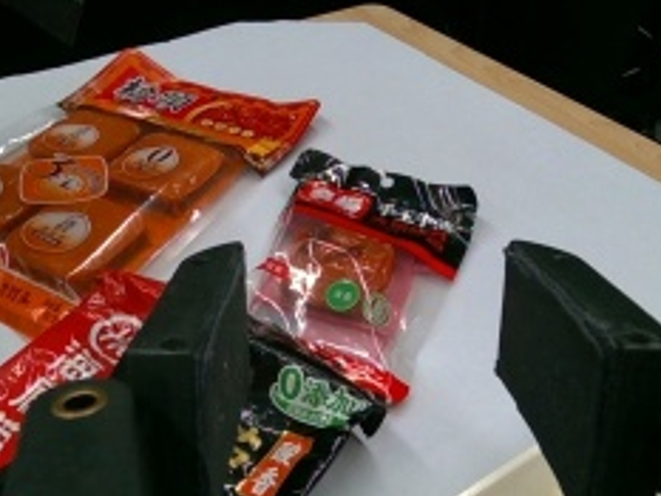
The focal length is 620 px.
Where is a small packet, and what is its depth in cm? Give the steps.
Location: (356, 273)
Opposite edges: (277, 234), (441, 299)
Span in the image = sqrt((441 - 277)^2 + (299 - 234)^2) = 176 px
Real span ≈ 9.4 cm
Depth = focal length * real span / span in the image = 620 * 9.4 / 176 = 33.1 cm
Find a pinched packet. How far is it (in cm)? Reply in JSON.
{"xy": [83, 194], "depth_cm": 36.4}
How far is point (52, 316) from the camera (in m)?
0.305
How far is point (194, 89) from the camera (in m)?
0.497
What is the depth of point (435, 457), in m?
0.257
